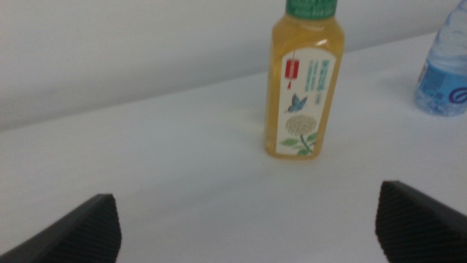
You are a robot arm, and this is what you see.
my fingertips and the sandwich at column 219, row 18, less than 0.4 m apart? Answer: There isn't a sandwich in this view.
Give a pixel on a juice bottle, and its distance along the optical axis in m. Answer: column 303, row 87, 0.29 m
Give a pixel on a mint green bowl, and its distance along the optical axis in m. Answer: I don't see any mint green bowl in this image.
